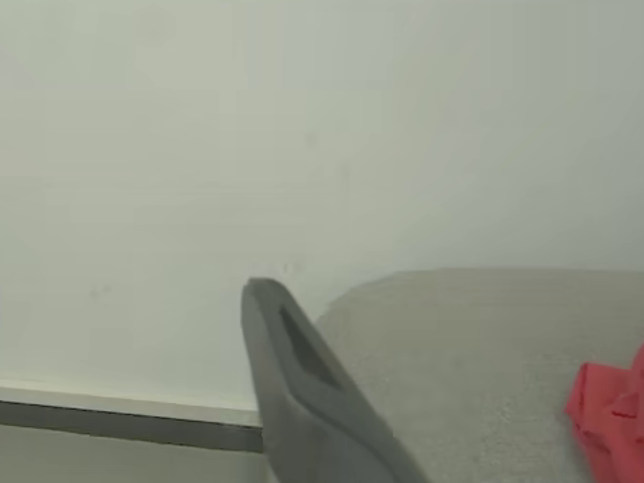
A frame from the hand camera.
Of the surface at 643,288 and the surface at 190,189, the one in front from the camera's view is the surface at 643,288.
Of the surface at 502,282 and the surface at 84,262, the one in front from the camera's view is the surface at 502,282.
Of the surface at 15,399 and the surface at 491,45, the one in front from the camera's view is the surface at 491,45.
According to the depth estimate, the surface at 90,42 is 22 inches from the camera.
